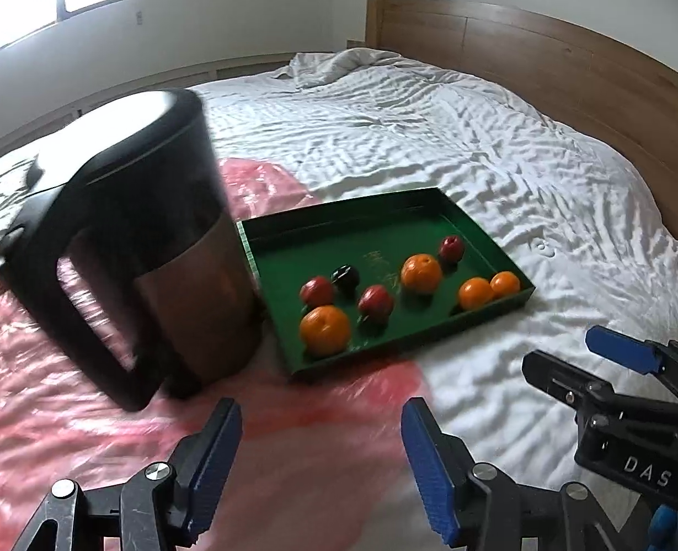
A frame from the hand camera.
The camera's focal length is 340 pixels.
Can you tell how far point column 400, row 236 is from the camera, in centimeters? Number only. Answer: 45.2
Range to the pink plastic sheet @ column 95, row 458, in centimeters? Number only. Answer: 19.2
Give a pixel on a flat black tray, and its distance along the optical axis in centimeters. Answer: Not in the image
